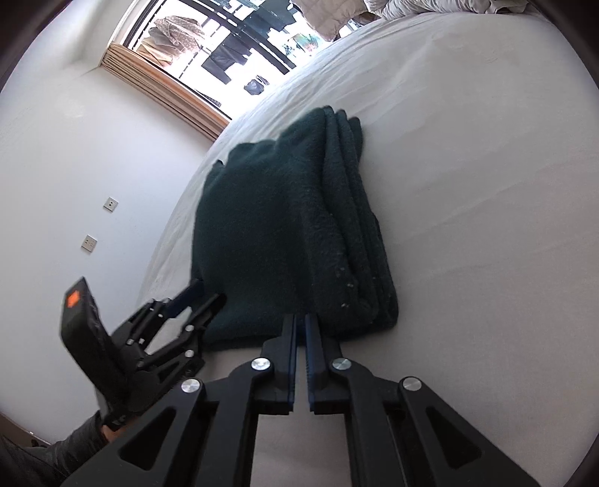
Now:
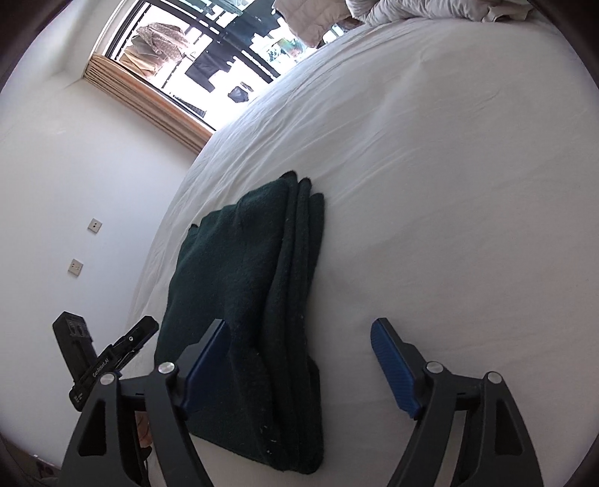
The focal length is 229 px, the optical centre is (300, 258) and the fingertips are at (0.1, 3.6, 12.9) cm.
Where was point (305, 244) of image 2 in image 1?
[350, 142]
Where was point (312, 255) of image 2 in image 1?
[356, 150]
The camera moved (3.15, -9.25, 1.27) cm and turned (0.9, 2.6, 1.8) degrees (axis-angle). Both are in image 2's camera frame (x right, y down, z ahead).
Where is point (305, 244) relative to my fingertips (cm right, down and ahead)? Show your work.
Same point in image 1: (350, 142)
Lens distortion: too large to triangulate
Estimated depth ~ 17.3 cm
Right of the camera = (x - centre x) * depth / focal length = (305 - 300) * 17.3 / 229 = 0.4 cm
Down from the camera = (y - centre y) * depth / focal length = (244 - 258) * 17.3 / 229 = -1.1 cm
Offset = (right, down, depth) - fingertips = (0.4, -1.1, 17.3) - (0.1, 3.6, 12.9) = (0.3, -4.7, 4.4) cm
Between the fingers? no
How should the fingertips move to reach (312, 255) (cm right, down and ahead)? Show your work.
Same point in image 1: (356, 150)
Lens distortion: too large to triangulate
Estimated depth ~ 17.1 cm
Right of the camera = (x - centre x) * depth / focal length = (312 - 300) * 17.1 / 229 = 0.9 cm
Down from the camera = (y - centre y) * depth / focal length = (255 - 258) * 17.1 / 229 = -0.2 cm
Offset = (right, down, depth) - fingertips = (0.9, -0.2, 17.1) - (0.1, 3.6, 12.9) = (0.8, -3.8, 4.2) cm
Between the fingers? no
